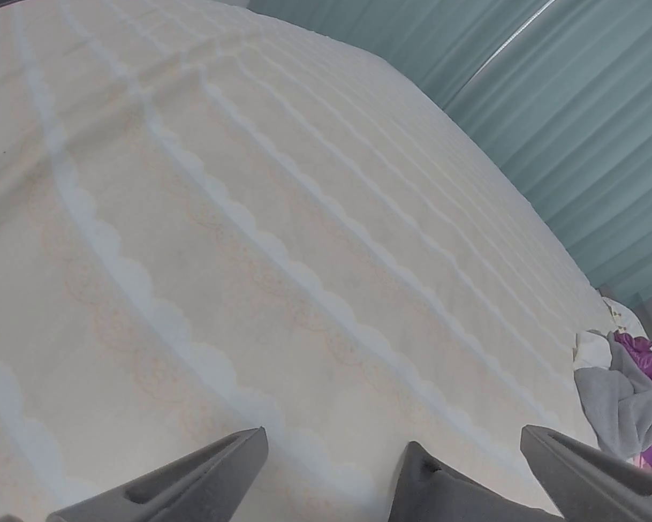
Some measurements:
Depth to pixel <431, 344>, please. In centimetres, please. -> Around 18.7cm.
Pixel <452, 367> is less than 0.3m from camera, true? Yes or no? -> yes
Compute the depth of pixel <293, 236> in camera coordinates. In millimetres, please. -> Somewhere near 190mm.
